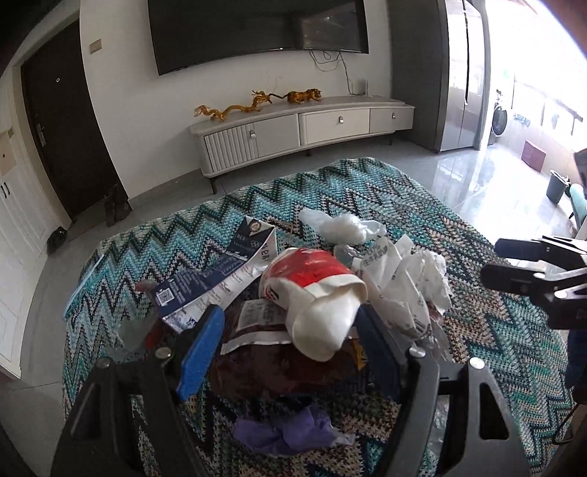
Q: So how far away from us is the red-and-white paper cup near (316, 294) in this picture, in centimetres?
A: 11.6 cm
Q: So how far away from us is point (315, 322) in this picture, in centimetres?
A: 10.6 cm
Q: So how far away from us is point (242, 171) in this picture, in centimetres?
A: 147.1 cm
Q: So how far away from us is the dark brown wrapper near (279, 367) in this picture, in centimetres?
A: 12.3 cm
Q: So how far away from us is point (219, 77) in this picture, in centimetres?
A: 105.8 cm
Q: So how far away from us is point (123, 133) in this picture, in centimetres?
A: 100.2 cm
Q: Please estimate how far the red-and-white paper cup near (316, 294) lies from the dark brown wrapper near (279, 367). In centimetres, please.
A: 5.3 cm
